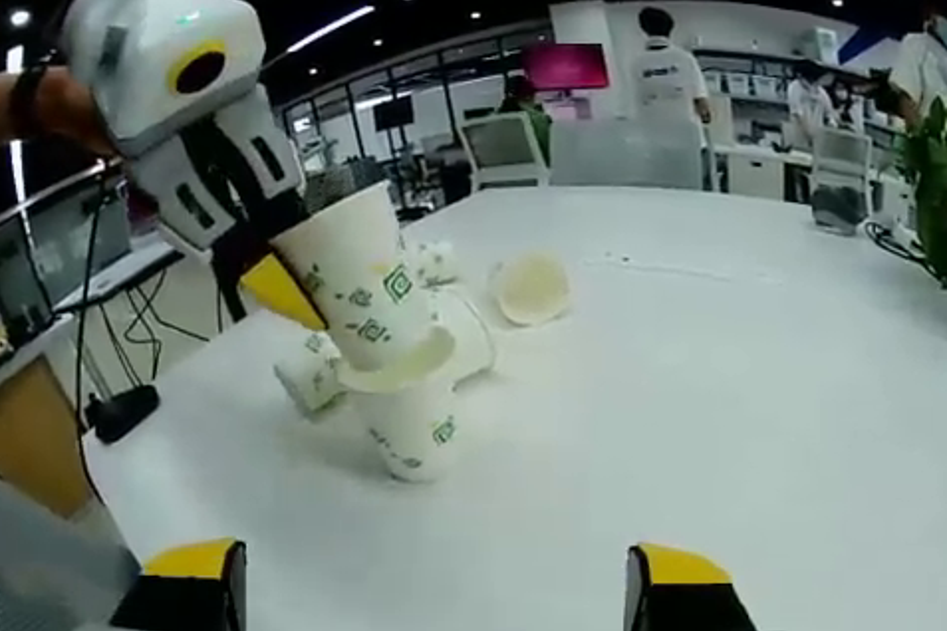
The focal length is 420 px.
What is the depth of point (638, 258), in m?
0.53
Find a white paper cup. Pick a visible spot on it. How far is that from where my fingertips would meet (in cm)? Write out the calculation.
Where the fingertips would meet: at (466, 518), depth ≈ 12.8 cm
White paper cup: at (304, 372), depth ≈ 33.4 cm
Forward = object depth − fingertip depth = 33.4 − 12.8 = 20.6 cm
Right of the fingertips ≈ -11.6 cm
Down from the fingertips ≈ -3.5 cm
Distance = √(forward² + right² + down²) = √(20.6² + (-11.6)² + (-3.5)²) = 23.9 cm
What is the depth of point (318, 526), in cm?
24.4
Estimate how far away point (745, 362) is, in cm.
29.2
